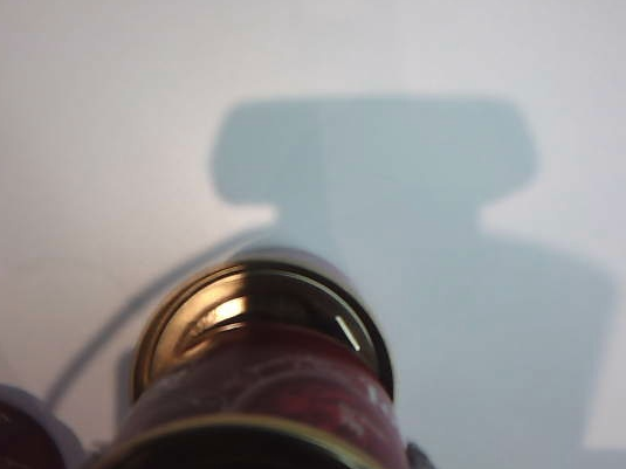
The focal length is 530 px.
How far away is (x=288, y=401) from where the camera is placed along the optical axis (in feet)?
0.249

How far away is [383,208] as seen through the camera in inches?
5.64

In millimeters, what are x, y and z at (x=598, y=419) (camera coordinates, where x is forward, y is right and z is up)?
(146, 79, -51)

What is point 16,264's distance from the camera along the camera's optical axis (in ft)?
0.475

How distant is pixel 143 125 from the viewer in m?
0.142

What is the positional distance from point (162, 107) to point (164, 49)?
0.015 meters

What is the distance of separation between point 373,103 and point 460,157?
0.027m

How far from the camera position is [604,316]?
0.474ft

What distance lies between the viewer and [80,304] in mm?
145

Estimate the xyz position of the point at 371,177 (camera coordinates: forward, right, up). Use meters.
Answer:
(0.143, 0.016, 0.015)

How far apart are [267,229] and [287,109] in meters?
0.032

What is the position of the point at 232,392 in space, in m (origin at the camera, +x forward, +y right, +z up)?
(0.077, -0.012, -0.023)

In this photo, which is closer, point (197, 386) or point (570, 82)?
point (197, 386)

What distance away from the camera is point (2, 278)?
145mm

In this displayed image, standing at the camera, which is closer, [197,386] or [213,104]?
[197,386]

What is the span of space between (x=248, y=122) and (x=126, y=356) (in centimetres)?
7.2

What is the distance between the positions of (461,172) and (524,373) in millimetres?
58

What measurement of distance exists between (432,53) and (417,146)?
0.080 ft

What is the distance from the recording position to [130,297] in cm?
14.5

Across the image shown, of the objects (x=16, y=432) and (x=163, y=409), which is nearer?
(x=163, y=409)

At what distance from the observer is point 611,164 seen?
142 millimetres
